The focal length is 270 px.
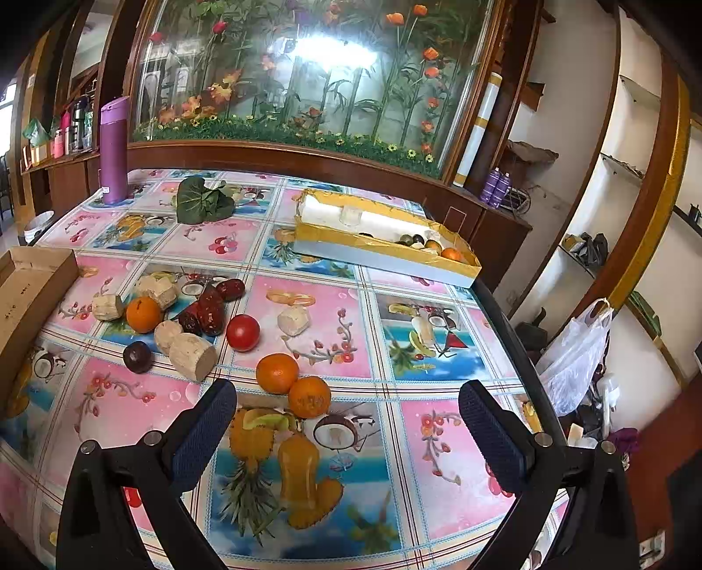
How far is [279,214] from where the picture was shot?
0.447 meters

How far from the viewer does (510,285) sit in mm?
1489

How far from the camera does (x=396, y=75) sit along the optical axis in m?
0.963

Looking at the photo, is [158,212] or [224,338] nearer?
[224,338]

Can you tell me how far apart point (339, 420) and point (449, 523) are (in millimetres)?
122

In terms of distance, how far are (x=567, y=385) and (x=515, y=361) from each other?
27.90 inches

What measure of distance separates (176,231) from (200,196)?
73mm

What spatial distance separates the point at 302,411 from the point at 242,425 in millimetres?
47

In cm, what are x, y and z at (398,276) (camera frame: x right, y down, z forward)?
(7.4, -3.7, 37.8)

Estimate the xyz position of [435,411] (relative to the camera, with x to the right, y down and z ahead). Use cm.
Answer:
(8.0, 9.8, 22.0)

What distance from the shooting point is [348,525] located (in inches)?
5.14

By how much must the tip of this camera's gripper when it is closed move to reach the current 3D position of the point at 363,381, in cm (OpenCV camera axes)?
(1.3, 3.3, 10.1)

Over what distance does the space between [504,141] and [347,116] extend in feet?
2.891

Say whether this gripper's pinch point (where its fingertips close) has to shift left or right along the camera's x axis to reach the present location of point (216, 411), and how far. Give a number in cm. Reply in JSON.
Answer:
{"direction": "left", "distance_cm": 5.0}

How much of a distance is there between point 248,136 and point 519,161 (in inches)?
58.77

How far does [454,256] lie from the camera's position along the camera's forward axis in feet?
1.413

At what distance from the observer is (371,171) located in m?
1.206

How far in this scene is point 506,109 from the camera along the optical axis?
1024mm

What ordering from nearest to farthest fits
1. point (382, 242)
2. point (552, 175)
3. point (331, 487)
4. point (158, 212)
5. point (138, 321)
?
point (331, 487) < point (138, 321) < point (382, 242) < point (158, 212) < point (552, 175)

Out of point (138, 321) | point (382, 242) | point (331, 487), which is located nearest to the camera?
point (331, 487)

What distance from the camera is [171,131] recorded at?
94.0 centimetres

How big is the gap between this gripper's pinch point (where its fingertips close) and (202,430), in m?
0.075

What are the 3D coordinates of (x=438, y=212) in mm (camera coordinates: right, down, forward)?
(505, -501, 1376)

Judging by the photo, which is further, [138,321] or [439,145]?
[439,145]

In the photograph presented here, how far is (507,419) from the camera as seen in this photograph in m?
0.073

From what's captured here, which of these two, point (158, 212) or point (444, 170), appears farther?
point (444, 170)

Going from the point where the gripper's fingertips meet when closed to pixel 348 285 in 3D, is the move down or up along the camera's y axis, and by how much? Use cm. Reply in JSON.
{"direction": "up", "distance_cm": 5.8}
